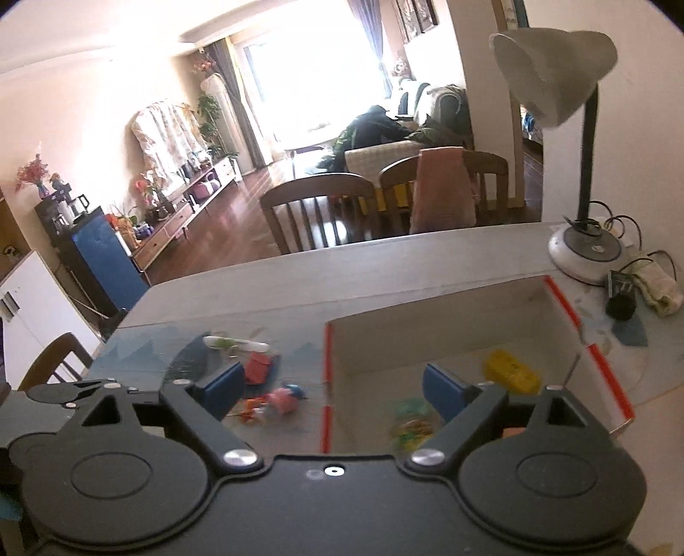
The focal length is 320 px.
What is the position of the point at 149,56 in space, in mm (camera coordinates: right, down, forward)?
(-2307, -2930, 2614)

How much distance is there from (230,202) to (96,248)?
6.807ft

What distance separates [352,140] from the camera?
1.963m

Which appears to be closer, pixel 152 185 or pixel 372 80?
pixel 152 185

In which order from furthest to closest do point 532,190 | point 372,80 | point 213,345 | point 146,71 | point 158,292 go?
point 372,80, point 146,71, point 532,190, point 158,292, point 213,345

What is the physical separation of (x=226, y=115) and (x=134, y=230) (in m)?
2.313

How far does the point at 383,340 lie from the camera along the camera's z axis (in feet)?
1.238

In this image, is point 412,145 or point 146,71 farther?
point 146,71

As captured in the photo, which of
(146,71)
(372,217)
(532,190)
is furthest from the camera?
(146,71)

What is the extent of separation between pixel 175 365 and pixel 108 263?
2.117 m

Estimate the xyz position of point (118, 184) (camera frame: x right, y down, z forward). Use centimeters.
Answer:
(-211.9, -106.4, 246.1)

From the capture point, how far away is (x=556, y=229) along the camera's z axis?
531 millimetres

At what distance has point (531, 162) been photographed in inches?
100.40

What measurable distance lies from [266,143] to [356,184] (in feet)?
13.353

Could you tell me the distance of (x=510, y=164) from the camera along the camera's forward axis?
175.9cm

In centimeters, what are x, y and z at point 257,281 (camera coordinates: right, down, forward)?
(-17.0, -2.7, 67.6)

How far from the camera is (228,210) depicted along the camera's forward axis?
354.9cm

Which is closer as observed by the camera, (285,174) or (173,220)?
(173,220)

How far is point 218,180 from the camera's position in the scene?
3747mm

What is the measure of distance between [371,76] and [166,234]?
11.058 feet

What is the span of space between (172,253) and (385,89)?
3492 millimetres

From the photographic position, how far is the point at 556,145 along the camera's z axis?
75.6 cm

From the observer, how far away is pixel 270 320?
0.563m
